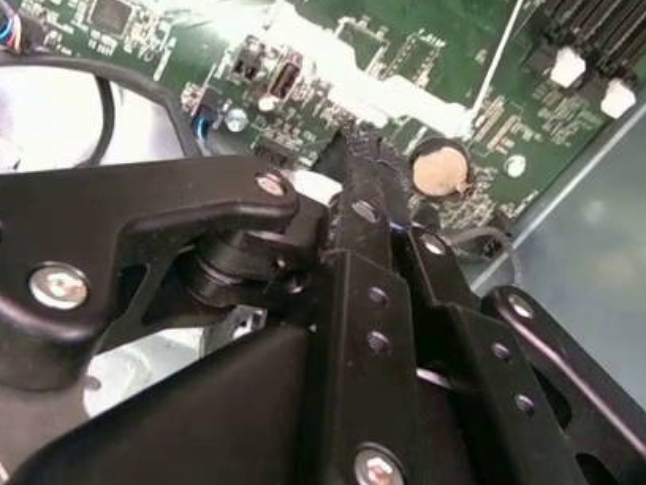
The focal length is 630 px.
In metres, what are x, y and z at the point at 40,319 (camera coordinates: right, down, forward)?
(-0.029, 0.008, 0.065)

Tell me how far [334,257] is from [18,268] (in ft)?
0.156

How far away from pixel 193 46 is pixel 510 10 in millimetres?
102

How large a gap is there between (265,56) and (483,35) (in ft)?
0.232

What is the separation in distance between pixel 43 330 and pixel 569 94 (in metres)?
0.192

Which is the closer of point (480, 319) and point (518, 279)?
point (480, 319)

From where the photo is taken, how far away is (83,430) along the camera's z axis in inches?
2.39

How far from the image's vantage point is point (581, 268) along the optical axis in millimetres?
202

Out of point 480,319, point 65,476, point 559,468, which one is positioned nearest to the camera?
point 65,476

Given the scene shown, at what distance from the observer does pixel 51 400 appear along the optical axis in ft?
0.225

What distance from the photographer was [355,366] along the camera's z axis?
0.077 m

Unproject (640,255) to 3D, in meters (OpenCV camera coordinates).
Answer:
(0.092, 0.004, 0.182)

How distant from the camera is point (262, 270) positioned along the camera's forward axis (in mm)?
111

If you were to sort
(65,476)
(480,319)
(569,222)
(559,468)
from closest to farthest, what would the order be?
1. (65,476)
2. (559,468)
3. (480,319)
4. (569,222)

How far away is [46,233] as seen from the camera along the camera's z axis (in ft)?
0.247

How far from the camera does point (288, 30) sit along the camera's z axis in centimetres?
19.8

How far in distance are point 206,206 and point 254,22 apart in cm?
11.9

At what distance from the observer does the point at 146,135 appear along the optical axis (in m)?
0.239

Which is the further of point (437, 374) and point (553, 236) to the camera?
point (553, 236)

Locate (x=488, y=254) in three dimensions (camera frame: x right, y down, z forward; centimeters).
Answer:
(6.3, 0.4, 24.3)

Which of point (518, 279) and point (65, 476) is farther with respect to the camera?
point (518, 279)

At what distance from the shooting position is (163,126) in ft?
0.775

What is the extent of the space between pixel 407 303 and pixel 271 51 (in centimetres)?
13.1
